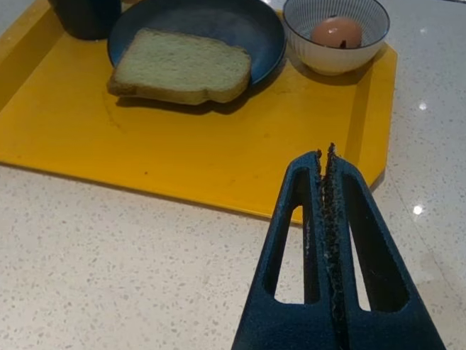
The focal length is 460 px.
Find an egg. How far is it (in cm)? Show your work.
Position in the image: (336, 32)
Opposite edges: (312, 30), (362, 33)
Apparent span = sqrt((362 - 312)**2 + (33 - 30)**2) = 50 px
Actual span ~ 5.5 cm
Distance from the camera = focal length * actual span / apparent span = 460 * 5.5 / 50 = 50.6 cm
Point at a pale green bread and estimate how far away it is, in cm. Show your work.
Position in the image: (185, 69)
Opposite edges: (121, 60), (249, 77)
Apparent span = sqrt((249 - 121)**2 + (77 - 60)**2) = 129 px
Actual span ~ 13.5 cm
Distance from the camera = focal length * actual span / apparent span = 460 * 13.5 / 129 = 48.1 cm
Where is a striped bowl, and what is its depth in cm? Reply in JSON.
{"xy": [323, 1], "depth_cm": 51.7}
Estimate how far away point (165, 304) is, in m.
0.36
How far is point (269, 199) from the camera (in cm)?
41.5
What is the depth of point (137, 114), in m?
0.47
